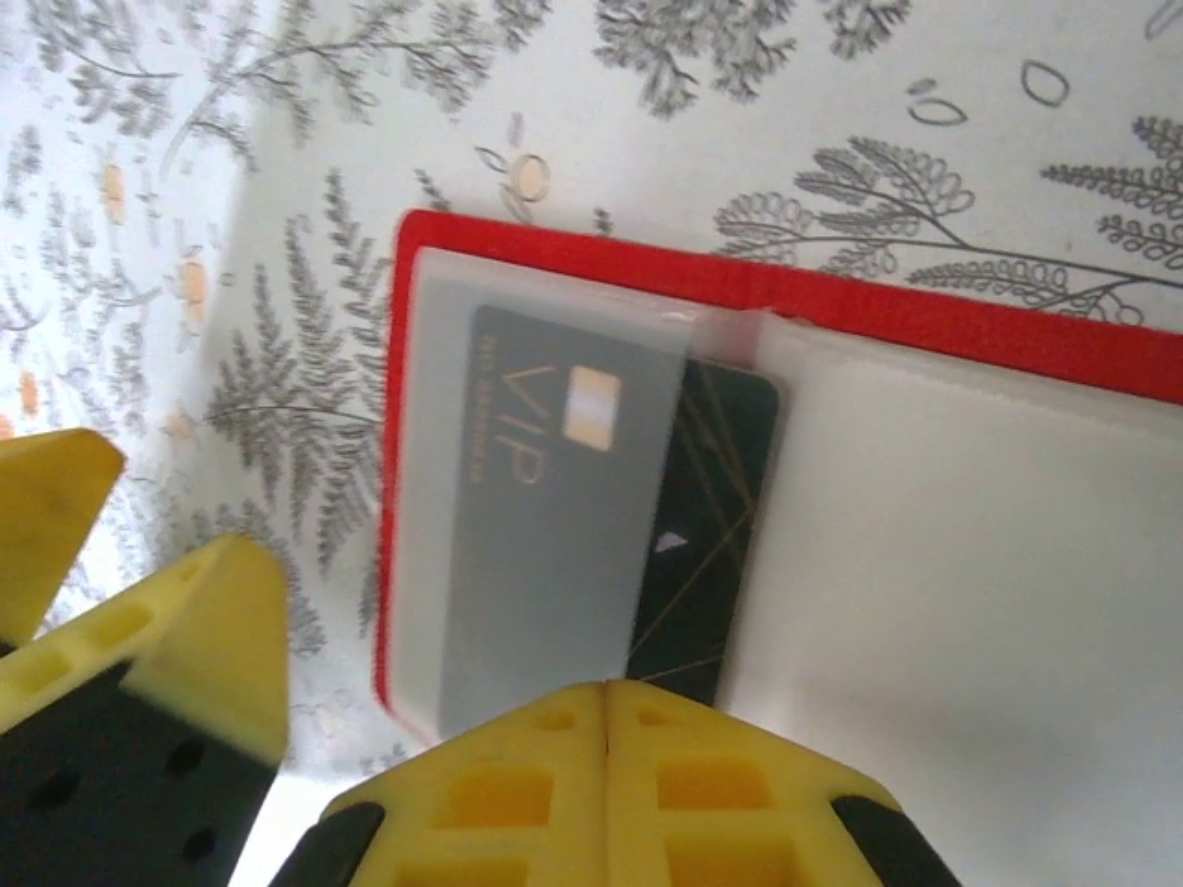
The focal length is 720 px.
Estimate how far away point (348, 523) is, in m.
0.164
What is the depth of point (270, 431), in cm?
18.0
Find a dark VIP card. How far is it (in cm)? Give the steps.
Pixel: (725, 420)
Edges: (655, 521), (749, 542)
Size in pixels = √((749 − 655)² + (542 − 521)²) = 96 px
Real size ≈ 1.4 cm
Depth = focal length × real size / size in pixels = 720 × 1.4 / 96 = 10.5 cm
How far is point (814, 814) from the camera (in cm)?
6.1
